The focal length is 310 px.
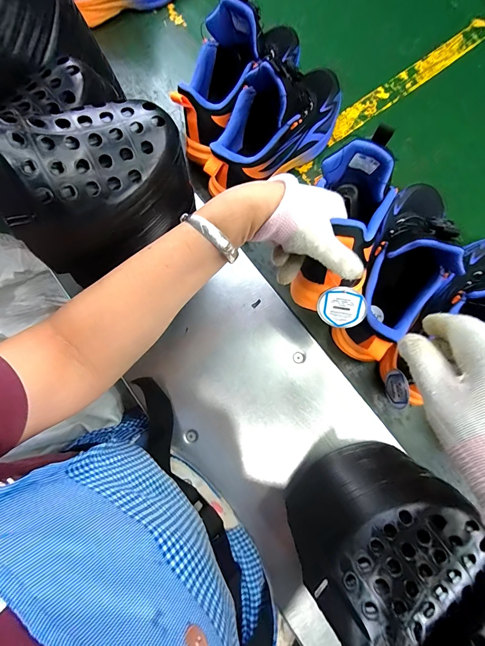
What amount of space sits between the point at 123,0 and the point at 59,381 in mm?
687

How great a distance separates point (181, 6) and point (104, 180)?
22.34 inches

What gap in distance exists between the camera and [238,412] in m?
0.41

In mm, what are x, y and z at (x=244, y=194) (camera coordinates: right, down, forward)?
(1, -100, 243)

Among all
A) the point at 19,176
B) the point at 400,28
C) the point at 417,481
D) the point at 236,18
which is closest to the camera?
the point at 19,176

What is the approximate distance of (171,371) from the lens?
1.373ft

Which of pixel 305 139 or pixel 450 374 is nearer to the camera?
pixel 450 374

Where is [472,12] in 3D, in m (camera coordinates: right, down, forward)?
(0.412, -0.556, 0.559)

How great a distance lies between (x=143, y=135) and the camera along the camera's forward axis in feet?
0.84

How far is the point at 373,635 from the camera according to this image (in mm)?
214

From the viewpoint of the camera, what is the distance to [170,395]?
1.340 ft

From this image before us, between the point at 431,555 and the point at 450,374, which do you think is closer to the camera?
the point at 450,374

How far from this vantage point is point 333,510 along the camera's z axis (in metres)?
0.30

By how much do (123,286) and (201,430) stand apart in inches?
9.09

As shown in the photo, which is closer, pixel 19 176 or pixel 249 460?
pixel 19 176

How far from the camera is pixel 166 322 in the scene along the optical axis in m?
0.29

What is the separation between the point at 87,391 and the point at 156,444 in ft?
0.47

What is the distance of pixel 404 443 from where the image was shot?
42.0cm

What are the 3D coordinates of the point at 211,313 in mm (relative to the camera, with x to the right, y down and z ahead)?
(-43, -13, 434)

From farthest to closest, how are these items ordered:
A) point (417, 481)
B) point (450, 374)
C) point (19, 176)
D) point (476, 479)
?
point (417, 481), point (19, 176), point (450, 374), point (476, 479)

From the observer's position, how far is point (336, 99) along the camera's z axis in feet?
1.55

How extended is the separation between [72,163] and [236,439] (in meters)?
0.34

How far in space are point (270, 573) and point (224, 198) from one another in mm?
451
